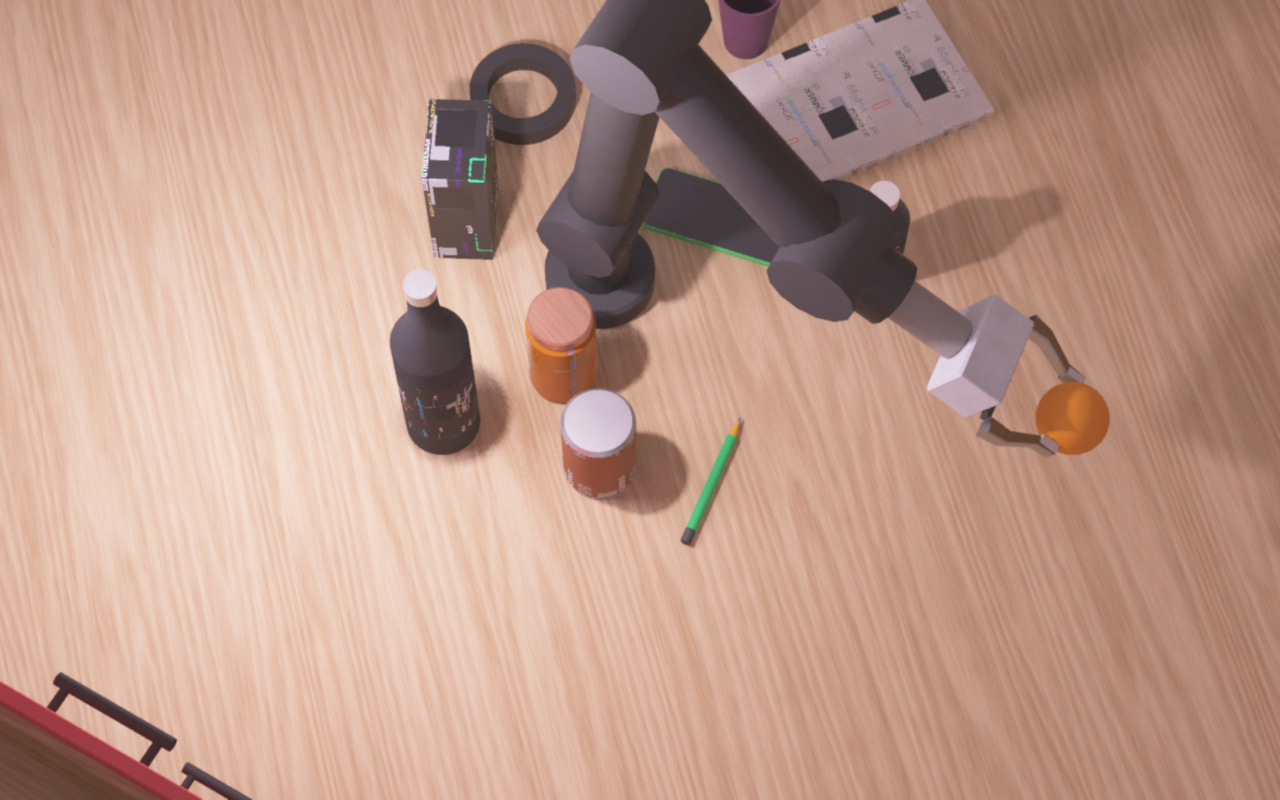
Prompt: The box at pixel x=460, y=178 closer than 2 m to the lens? Yes or no?
Response: No

Prompt: how far away is the jar at pixel x=561, y=344 from the camera in this shot
[m] Leave out the unit.
Response: 2.37

Prompt: Quick one: depth of the phone at pixel x=707, y=217 in m? Leave out the unit.
Response: 2.57

Prompt: For this image, determine the depth of the spot at pixel x=732, y=253. [m] Leave out the unit.
Response: 2.55

